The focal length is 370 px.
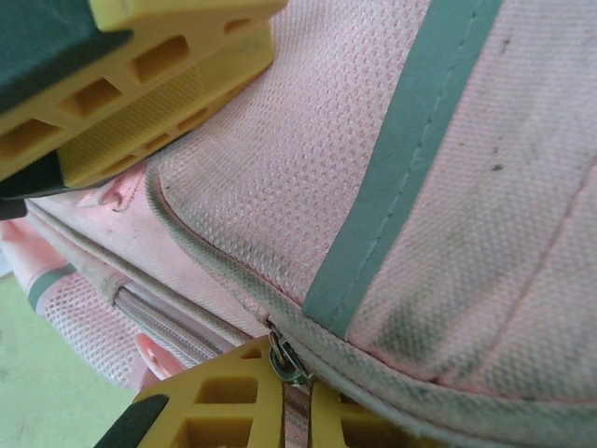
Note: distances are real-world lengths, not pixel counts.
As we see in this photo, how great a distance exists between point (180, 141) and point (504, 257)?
0.275 feet

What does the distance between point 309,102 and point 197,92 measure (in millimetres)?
28

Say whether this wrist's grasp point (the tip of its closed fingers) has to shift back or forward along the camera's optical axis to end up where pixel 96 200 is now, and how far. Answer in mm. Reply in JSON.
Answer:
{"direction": "forward", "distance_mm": 27}

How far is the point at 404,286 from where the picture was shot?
2.61 inches

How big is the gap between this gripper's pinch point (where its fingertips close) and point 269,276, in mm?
28

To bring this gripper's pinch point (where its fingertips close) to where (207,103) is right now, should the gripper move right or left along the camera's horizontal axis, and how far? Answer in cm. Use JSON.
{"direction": "left", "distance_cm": 2.2}

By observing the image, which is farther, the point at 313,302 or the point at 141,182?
the point at 141,182

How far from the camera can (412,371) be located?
0.203 feet

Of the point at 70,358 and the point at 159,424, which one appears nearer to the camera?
the point at 159,424

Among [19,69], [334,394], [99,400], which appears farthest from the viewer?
[99,400]

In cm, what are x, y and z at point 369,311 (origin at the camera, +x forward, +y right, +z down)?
(6.6, 1.3, 1.6)

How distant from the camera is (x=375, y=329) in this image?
66 mm

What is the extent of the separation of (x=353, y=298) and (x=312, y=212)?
0.02 metres

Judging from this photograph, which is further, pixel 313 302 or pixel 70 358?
pixel 70 358

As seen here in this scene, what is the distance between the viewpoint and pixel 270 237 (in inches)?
3.11

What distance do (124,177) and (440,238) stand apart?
9.3 centimetres

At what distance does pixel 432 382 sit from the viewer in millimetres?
59

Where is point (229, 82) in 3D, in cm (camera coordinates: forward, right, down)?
(8.9, -1.6, -3.4)

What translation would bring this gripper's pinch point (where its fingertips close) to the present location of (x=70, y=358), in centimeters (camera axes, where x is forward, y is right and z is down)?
(14.8, -15.1, 5.7)

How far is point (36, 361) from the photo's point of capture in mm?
257

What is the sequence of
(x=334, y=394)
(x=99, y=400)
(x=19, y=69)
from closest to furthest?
(x=19, y=69)
(x=334, y=394)
(x=99, y=400)

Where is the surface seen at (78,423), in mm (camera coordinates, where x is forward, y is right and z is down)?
(221, -132, 122)

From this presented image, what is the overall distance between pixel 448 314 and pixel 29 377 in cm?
30.1

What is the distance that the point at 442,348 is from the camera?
2.40 inches

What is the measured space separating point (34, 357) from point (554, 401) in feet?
1.03

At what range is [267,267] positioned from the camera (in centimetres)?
7.8

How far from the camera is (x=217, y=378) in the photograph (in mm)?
71
